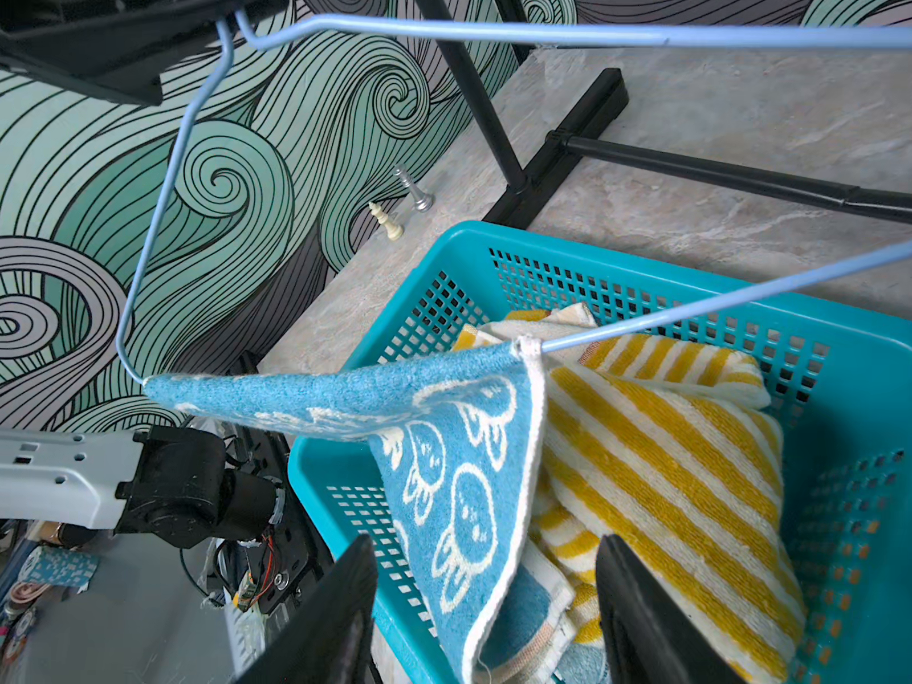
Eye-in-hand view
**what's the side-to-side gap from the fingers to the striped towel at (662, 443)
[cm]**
Right 8.3 centimeters

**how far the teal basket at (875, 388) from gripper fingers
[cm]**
About 21.6 centimeters

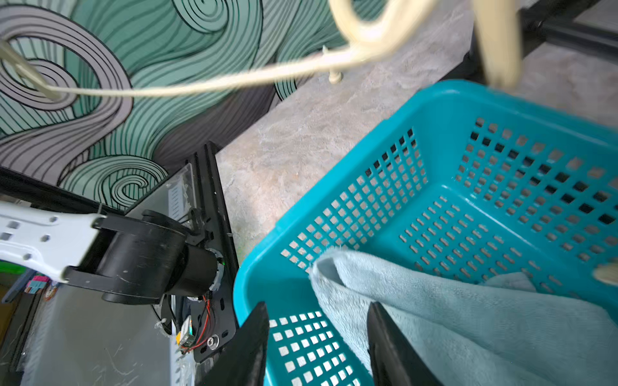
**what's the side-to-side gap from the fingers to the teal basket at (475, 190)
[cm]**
Right 16.4 centimeters

